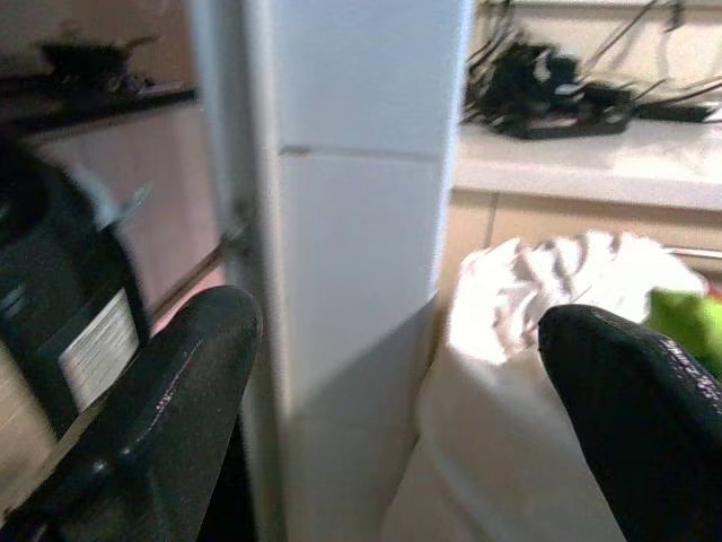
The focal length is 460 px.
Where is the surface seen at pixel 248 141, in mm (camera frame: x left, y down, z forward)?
(90, -100, 358)

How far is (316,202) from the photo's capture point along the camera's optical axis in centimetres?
38.4

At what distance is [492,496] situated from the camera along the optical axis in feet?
1.00

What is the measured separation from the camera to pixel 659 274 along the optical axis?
444 mm

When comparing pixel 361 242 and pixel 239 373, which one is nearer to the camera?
pixel 239 373

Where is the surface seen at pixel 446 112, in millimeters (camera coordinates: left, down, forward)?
(-60, -115, 333)

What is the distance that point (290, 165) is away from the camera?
36.5 cm

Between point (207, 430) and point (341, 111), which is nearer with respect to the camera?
point (207, 430)

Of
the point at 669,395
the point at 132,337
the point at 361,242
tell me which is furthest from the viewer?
the point at 361,242

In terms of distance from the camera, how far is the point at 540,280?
0.43m

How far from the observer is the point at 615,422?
0.247 feet

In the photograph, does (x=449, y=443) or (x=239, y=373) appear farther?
(x=449, y=443)

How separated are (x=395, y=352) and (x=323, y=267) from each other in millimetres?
120

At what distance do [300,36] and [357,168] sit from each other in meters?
0.10

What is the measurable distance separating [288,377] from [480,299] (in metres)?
0.23

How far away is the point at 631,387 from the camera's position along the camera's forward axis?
7.2 cm

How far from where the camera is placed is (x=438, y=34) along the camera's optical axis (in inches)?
12.05

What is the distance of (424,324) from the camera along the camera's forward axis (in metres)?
0.44

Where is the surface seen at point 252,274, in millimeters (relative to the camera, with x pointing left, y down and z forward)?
(105, 4, 430)

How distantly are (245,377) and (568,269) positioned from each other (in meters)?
0.41

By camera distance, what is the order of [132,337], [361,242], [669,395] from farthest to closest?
[361,242]
[132,337]
[669,395]

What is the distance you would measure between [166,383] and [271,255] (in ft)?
1.16

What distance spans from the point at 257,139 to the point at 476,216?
347 mm
